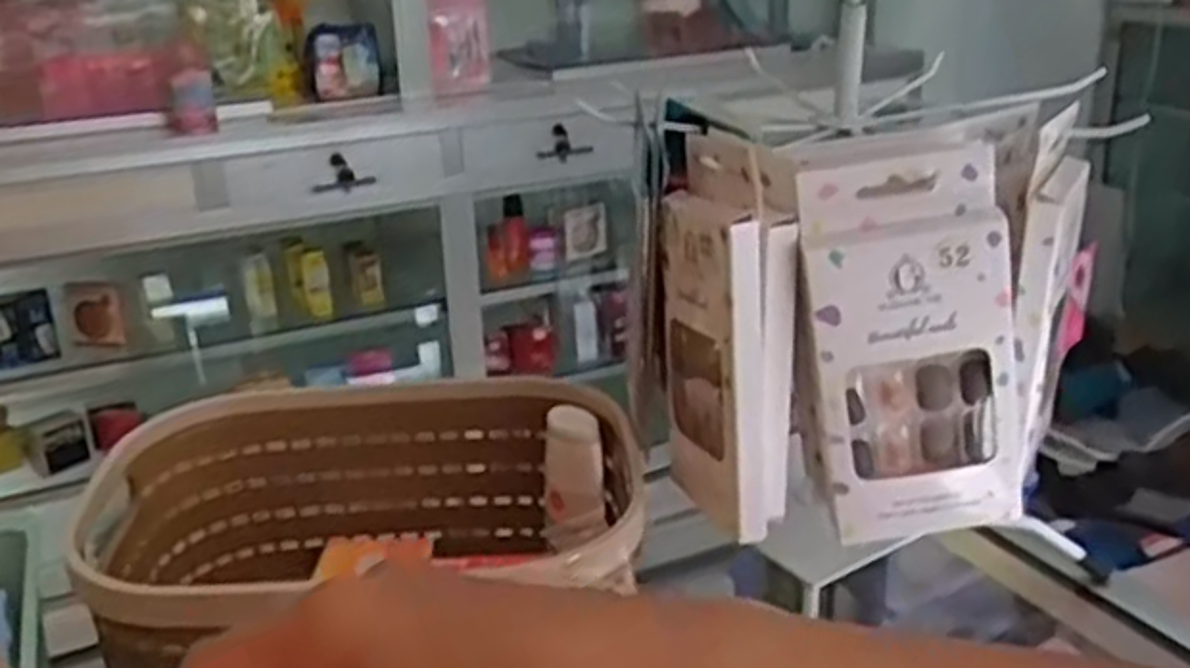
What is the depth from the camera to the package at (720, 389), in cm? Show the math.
Opposite edges: (714, 202), (723, 529)
True size across the view ≈ 12.4 cm
Size in pixels = sqrt((723 - 714)^2 + (529 - 202)^2) = 327 px
Focal length ≈ 1160 px
Depth = focal length * true size / size in pixels = 1160 * 12.4 / 327 = 44.0 cm
